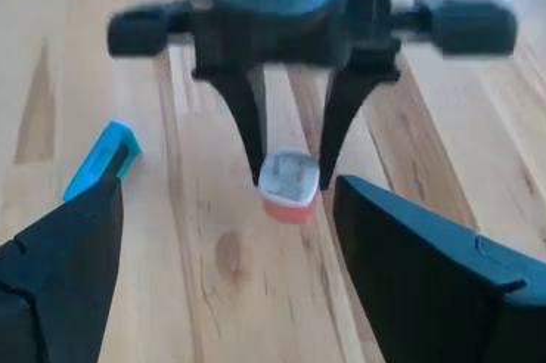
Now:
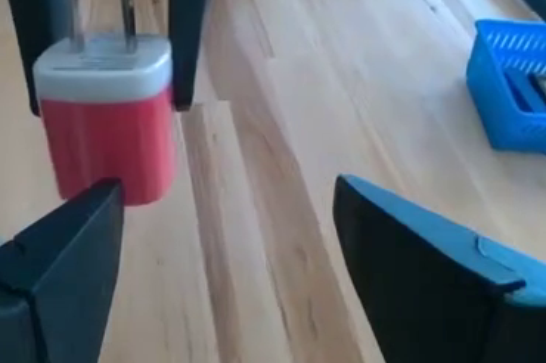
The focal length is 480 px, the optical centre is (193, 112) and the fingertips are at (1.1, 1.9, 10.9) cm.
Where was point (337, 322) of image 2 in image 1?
[444, 179]
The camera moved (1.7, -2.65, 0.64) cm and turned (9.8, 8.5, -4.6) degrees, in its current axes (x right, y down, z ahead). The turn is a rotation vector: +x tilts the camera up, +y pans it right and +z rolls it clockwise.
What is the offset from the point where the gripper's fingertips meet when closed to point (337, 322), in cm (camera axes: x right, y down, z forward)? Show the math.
Match in image 1: (444, 179)
Lens distortion: small
With the camera's turn undone = (444, 179) rotated by (-9.8, -8.5, 4.6) degrees = (358, 276)
Shift in y = 276 - 322 = -46 px
Pixels from centre = 276 - 112 = 164 px
Depth = (focal length × move down - pixels from centre × move ahead) / shift = (480 × (-2.65) - 164 × 0.64) / (-46) = (-1272 - 104.96) / (-46) = -1376.96 / (-46) = 29.9 cm
Right of the camera = (x - centre x) × depth / focal length = (337 - 193) × 29.9 / 480 = 9.0 cm
Down from the camera = (y - centre y) × depth / focal length = (322 - 112) × 29.9 / 480 = 13.1 cm
From the fingertips = (right, down, depth) - fingertips = (9.0, 13.1, 29.9) - (1.1, 1.9, 10.9) = (7.9, 11.2, 19.0) cm
Between the fingers? no
